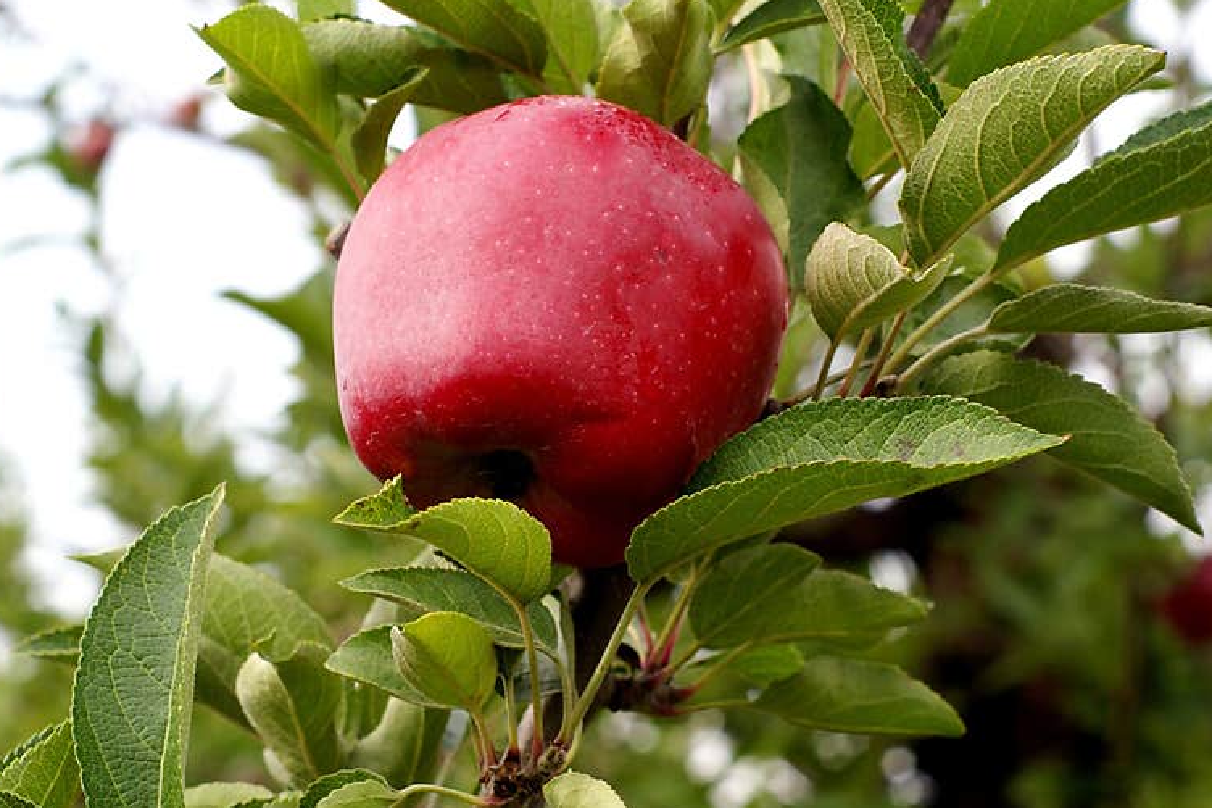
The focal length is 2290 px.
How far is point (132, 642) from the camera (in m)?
0.401
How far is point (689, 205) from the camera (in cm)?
40.1
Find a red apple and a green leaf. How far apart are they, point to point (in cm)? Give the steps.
Red apple: pixel (556, 318), depth ≈ 38.4 cm
Green leaf: pixel (827, 470), depth ≈ 36.3 cm
Gap in the image plane ≈ 5.0 cm
Depth gap = 38.4 − 36.3 = 2.1 cm
Distance = √(gap in the image plane² + depth gap²) = √(5.0² + 2.1²) = 5.4 cm
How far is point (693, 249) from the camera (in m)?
0.397
